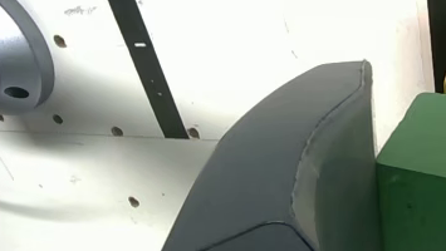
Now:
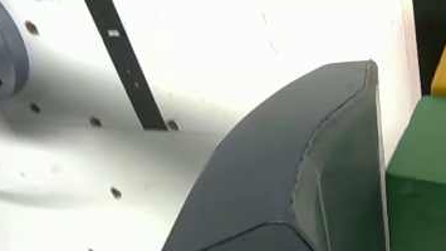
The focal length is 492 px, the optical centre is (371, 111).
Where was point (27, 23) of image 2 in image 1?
[55, 36]
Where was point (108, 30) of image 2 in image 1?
[135, 42]
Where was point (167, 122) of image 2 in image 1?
[188, 130]
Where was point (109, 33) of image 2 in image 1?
[136, 44]
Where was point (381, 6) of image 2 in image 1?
[398, 15]
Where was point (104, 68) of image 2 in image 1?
[129, 78]
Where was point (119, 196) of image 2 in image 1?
[137, 205]
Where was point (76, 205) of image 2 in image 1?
[92, 215]
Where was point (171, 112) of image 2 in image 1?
[193, 120]
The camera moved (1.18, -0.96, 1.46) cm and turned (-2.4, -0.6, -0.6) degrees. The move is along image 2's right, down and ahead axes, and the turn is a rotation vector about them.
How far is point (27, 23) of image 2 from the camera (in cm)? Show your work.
In image 1: (55, 36)
Lens distortion: too large to triangulate
Depth by eye ≈ 29.9 cm
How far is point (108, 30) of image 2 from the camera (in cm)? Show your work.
In image 1: (135, 42)
Lens distortion: small
With the camera's turn undone = (135, 42) rotated by (2.4, 0.6, 0.6) degrees = (141, 19)
Parallax in x = 141 − 108 = 33 px
Pixels from centre = 141 − 371 = -230 px
Depth = (focal length × move right − pixels from centre × move ahead) / parallax = (492 × 1.18 − (-230) × 1.46) / 33 = (580.56 − (-335.8)) / 33 = 916.36 / 33 = 27.8 cm
